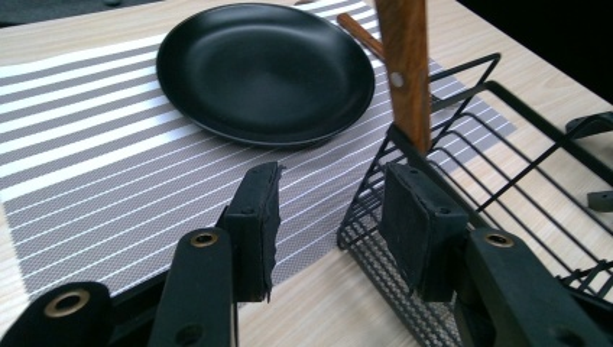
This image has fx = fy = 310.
* **lens-to-grey striped placemat at (x=87, y=145) distance:** 25.8 centimeters.
* **depth to the spot at pixel (x=592, y=156):** 14.3 centimeters.
* **the black plate at (x=266, y=70) observed depth:** 33.0 centimeters.
* **camera distance the spot at pixel (x=560, y=99) minus the spot at pixel (x=58, y=110):** 12.0 centimeters.
* **spatial distance the black plate at (x=266, y=70) to the spot at pixel (x=522, y=73):** 34.0 centimeters.
* **proximity winner the spot at pixel (x=522, y=73) vs the spot at pixel (x=122, y=279):** The spot at pixel (x=122, y=279).
* **Euclidean the spot at pixel (x=560, y=99)–the grey striped placemat at (x=87, y=145):** 52.4 centimeters.
* **depth to the spot at pixel (x=305, y=321):** 20.8 centimeters.
